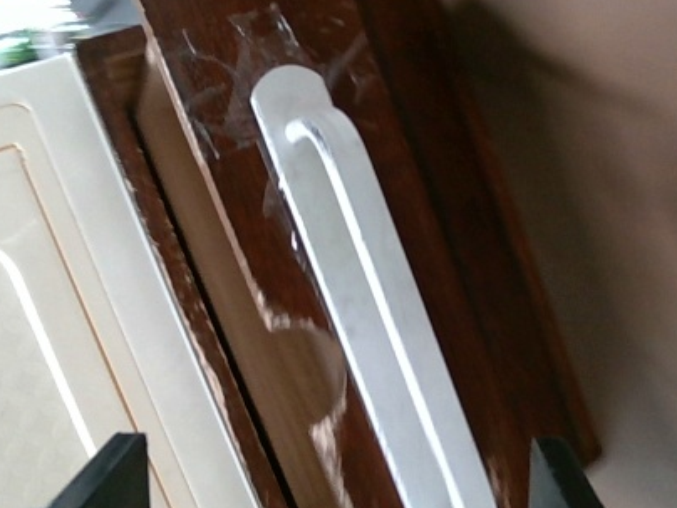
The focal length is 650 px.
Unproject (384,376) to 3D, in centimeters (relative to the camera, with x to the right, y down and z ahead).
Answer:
(1.7, 4.4, 23.9)

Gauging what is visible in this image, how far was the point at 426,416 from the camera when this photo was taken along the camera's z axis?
228mm

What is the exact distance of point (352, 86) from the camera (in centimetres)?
24.5

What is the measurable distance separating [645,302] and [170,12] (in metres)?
0.27

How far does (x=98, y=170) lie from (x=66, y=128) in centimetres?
2.6

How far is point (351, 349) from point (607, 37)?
0.603 feet

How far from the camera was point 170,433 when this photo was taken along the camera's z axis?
1.154 feet

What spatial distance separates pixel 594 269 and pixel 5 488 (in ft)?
1.06

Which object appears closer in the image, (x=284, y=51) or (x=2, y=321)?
(x=284, y=51)

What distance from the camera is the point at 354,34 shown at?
24.6cm

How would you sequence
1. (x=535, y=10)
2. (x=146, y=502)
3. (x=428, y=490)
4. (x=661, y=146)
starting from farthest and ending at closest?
(x=535, y=10) → (x=661, y=146) → (x=428, y=490) → (x=146, y=502)

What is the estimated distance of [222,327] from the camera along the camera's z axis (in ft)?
1.15

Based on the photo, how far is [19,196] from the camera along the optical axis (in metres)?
0.33

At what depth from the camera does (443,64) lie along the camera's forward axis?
0.39m

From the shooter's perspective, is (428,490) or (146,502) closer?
(146,502)

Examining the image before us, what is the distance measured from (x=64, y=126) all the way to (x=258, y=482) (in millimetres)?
210

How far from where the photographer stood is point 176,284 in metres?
0.34

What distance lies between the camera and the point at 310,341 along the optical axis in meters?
0.25

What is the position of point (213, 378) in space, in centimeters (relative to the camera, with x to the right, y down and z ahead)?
(-6.4, 6.4, 34.8)

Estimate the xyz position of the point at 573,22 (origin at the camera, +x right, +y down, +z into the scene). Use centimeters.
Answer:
(11.3, -11.1, 29.7)

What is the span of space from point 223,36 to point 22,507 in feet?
0.82

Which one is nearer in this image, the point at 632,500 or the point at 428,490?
the point at 428,490

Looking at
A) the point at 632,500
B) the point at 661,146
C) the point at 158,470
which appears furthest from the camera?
the point at 632,500
